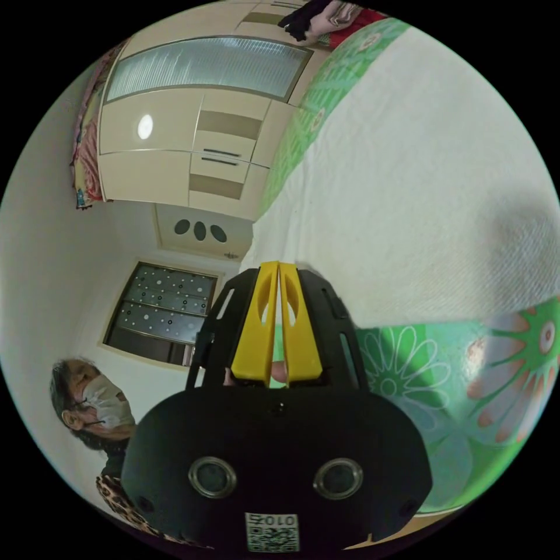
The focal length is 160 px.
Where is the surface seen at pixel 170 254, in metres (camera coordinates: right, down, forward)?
(-1.859, -0.538, 2.359)

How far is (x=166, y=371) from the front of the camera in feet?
4.97

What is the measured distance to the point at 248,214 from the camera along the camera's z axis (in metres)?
1.33

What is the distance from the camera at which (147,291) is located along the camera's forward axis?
6.546 feet

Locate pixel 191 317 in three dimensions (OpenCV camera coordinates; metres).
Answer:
(-1.246, 0.444, 2.045)

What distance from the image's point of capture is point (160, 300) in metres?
2.02

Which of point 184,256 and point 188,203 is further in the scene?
point 184,256

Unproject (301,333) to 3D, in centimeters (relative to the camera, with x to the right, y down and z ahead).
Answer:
(1.0, 2.2, 7.4)

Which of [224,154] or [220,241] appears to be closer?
[224,154]

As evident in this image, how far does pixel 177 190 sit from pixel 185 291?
1.59m

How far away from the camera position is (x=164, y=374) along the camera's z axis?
148.3 cm

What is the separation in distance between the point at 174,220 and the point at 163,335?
1.59 meters

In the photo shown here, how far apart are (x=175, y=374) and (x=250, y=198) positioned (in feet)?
6.83

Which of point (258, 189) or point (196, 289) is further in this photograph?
point (196, 289)

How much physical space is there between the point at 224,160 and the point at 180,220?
141.6 cm

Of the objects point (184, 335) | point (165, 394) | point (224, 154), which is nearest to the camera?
point (224, 154)

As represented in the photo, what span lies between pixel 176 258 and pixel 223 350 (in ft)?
9.62

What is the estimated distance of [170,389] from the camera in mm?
1417

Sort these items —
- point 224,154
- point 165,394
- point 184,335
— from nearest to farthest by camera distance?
1. point 224,154
2. point 165,394
3. point 184,335

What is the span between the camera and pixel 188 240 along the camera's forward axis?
224.2 centimetres

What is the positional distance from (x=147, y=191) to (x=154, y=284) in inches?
63.46

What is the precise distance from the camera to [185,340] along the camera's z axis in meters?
1.85

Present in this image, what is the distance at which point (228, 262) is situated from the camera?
2637mm
